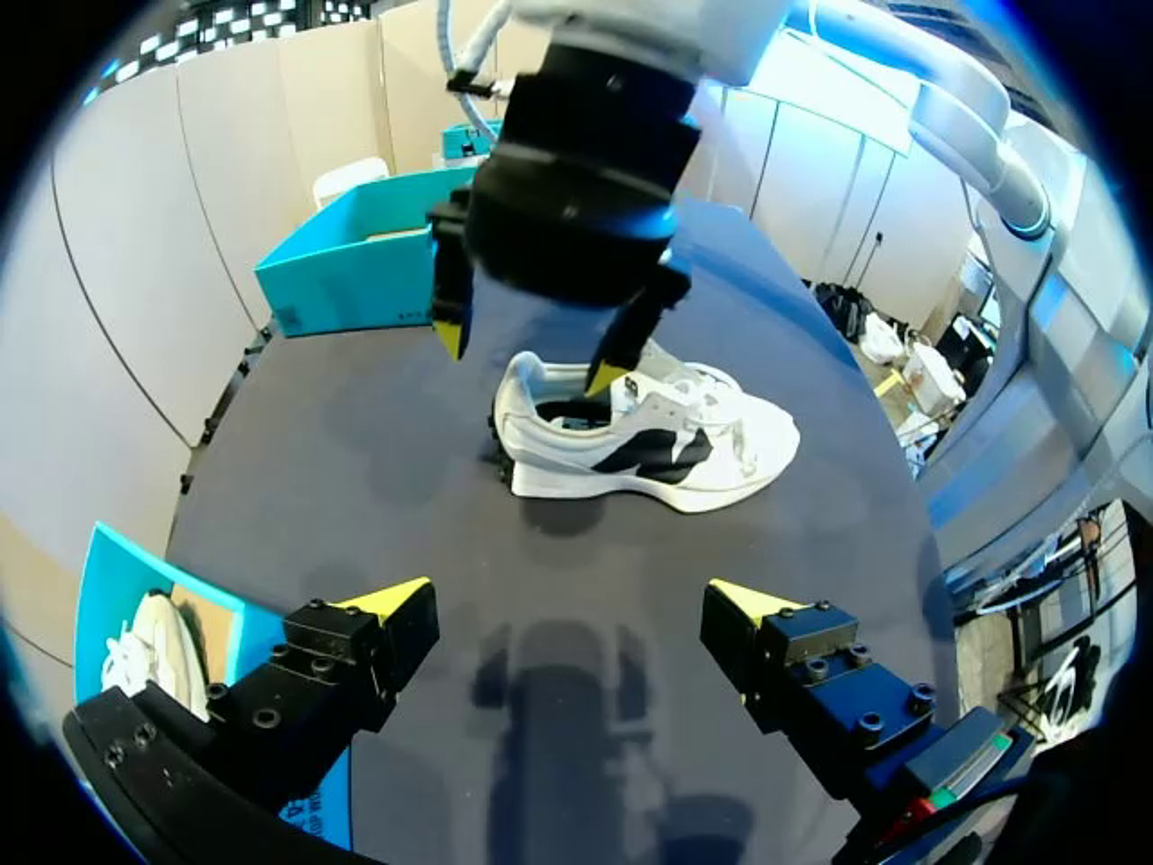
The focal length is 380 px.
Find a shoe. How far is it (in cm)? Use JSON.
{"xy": [674, 433], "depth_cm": 28.7}
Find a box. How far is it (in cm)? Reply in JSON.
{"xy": [354, 269], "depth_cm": 39.6}
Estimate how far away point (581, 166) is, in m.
0.102
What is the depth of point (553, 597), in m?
0.288
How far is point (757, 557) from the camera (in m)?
0.309
